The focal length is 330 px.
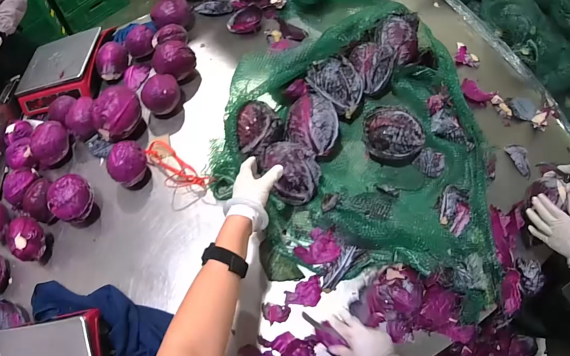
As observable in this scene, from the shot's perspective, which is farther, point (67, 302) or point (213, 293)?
point (67, 302)

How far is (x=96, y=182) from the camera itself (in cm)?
70.9

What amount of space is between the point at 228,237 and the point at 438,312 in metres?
0.388

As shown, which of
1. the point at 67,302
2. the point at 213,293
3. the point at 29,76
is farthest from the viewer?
the point at 29,76

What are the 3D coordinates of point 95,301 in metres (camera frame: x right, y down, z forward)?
(-0.378, 0.259, 0.551)

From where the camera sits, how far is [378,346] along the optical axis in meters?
0.466

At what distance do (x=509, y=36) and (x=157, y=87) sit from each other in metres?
1.093

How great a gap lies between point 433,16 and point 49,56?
1283 mm

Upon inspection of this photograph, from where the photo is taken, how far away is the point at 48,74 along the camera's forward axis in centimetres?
76.3

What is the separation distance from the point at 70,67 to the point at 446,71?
103.6 cm

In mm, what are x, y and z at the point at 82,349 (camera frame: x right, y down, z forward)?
(-337, 303, 426)

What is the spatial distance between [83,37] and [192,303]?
2.966 feet

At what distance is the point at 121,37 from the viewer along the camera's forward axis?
3.003 ft

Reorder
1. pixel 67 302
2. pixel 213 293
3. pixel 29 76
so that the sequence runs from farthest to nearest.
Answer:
1. pixel 29 76
2. pixel 67 302
3. pixel 213 293

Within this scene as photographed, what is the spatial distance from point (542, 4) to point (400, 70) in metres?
0.803

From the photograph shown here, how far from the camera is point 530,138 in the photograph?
70.2cm

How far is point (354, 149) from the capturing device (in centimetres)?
72.4

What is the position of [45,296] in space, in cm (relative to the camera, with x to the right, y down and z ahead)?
(-53.5, 28.2, 56.3)

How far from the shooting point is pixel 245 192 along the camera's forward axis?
1.643 feet

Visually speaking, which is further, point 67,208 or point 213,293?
point 67,208

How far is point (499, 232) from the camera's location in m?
0.604

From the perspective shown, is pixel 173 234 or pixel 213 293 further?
pixel 173 234

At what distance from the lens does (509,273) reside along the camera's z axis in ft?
1.784
